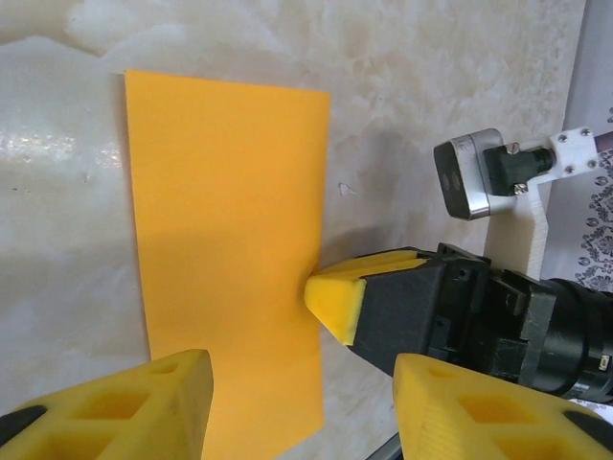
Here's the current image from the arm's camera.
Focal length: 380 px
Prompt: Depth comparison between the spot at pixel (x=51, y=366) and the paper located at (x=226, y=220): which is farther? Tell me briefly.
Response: It would be the paper located at (x=226, y=220).

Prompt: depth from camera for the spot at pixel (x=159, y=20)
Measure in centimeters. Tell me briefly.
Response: The spot at pixel (x=159, y=20) sits about 13.2 centimetres away.

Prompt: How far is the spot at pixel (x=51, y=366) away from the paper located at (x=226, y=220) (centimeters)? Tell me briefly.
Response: Straight line: 8.3 centimetres.

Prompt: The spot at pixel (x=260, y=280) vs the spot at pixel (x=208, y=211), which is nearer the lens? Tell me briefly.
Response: Going with the spot at pixel (x=208, y=211).

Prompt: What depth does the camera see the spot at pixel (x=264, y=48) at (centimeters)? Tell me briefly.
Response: The spot at pixel (x=264, y=48) sits about 16.3 centimetres away.

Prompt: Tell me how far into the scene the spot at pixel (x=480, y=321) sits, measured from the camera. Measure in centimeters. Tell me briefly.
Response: Somewhere near 16.9 centimetres.

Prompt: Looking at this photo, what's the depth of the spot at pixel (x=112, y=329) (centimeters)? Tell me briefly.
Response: 14.1 centimetres, roughly.

